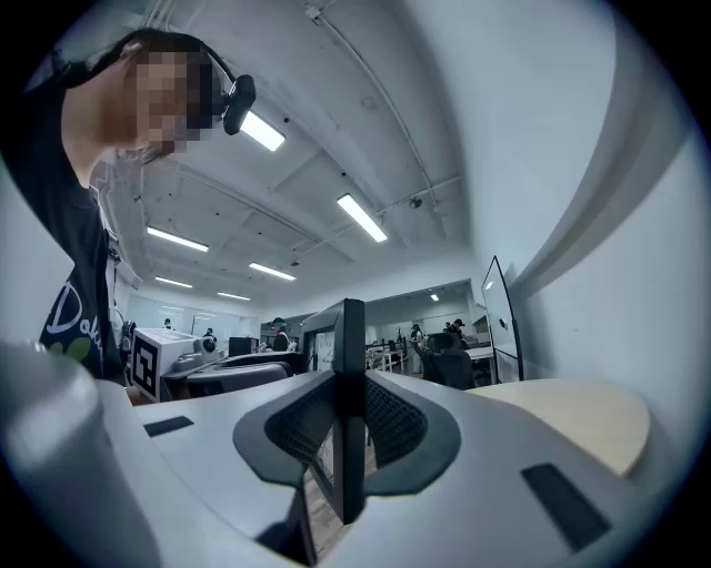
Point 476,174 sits 1.27 metres from the camera.
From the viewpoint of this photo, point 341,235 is 3.75 metres away.
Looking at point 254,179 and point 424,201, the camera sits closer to point 254,179.
